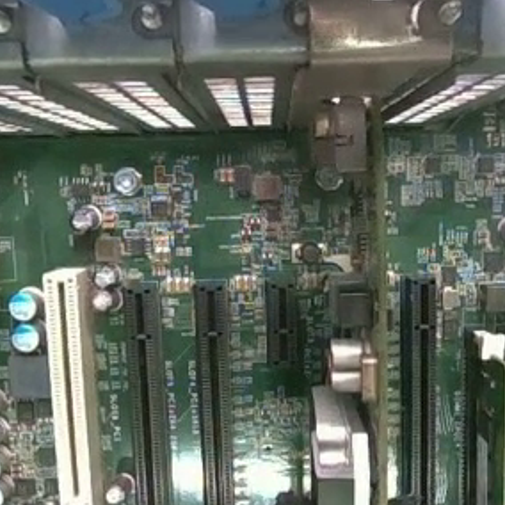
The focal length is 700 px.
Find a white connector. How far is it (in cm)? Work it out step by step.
Location: (66, 285)
Opposite edges: (53, 417), (98, 414)
Apparent size = sqrt((98 - 53)^2 + (417 - 414)^2) = 45 px
Actual size ≈ 1.2 cm
Depth = focal length * actual size / apparent size = 700 * 1.2 / 45 = 18.7 cm
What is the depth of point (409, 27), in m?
0.097
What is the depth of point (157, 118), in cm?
16.5
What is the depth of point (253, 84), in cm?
11.9
